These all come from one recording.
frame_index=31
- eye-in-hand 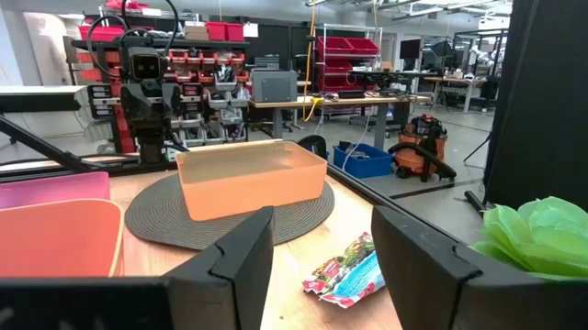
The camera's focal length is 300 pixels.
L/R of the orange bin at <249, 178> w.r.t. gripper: left
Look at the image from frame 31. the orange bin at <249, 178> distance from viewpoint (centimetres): 47
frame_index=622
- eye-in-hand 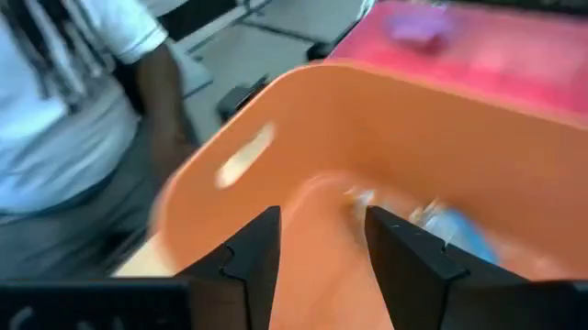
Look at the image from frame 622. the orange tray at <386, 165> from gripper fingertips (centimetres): 17
